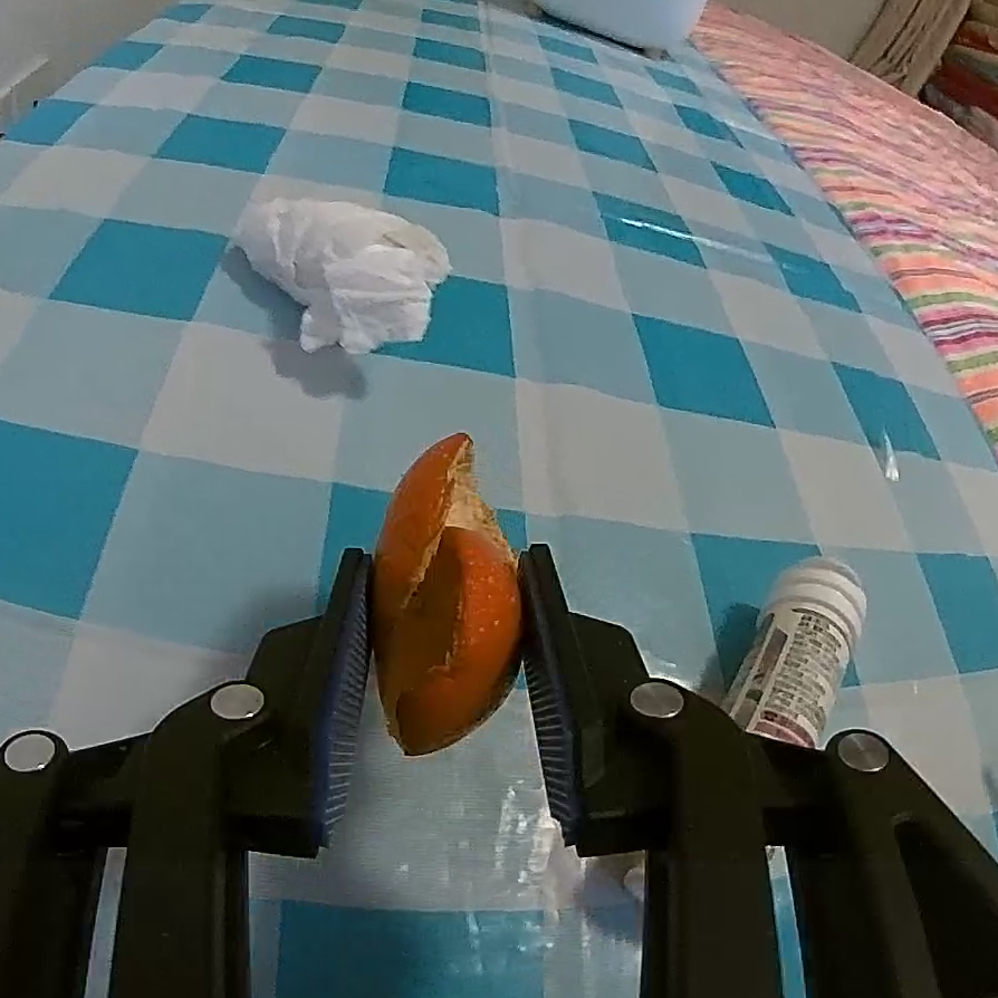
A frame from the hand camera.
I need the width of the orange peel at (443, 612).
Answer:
Maybe 24 mm.
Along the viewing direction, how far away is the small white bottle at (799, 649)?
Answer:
That's 154 mm.
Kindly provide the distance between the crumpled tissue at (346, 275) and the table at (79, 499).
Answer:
Somewhere around 104 mm.
